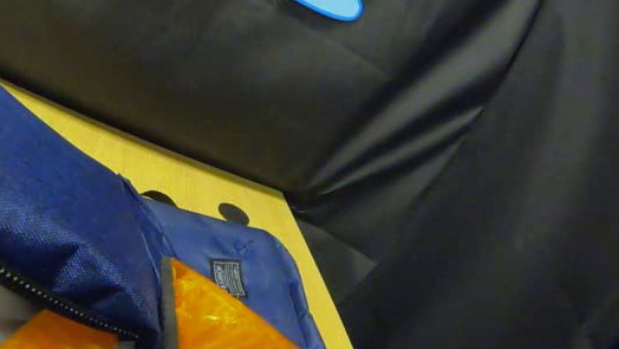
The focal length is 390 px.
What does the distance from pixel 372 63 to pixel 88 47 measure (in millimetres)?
451

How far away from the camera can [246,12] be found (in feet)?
1.582

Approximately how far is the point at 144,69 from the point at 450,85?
555mm

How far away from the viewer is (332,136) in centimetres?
66.3

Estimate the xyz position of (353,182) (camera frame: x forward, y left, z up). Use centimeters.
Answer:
(74.3, -8.8, -2.0)

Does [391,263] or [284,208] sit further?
[391,263]

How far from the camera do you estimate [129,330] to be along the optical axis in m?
0.091

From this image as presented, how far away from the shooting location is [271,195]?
0.687m

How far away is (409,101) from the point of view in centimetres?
67.0

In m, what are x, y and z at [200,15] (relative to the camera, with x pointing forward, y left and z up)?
(0.462, 0.141, 0.247)

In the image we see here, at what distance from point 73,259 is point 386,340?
36.78 inches

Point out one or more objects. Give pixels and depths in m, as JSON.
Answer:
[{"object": "black cloth wall", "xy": [227, 56], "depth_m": 0.514}]

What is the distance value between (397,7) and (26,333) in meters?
0.636

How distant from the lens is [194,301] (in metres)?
0.115

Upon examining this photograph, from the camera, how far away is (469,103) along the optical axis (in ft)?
2.393

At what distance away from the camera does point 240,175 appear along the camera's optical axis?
66.1 cm

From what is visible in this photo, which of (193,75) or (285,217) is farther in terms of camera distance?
(285,217)

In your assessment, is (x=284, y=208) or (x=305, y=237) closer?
(x=284, y=208)
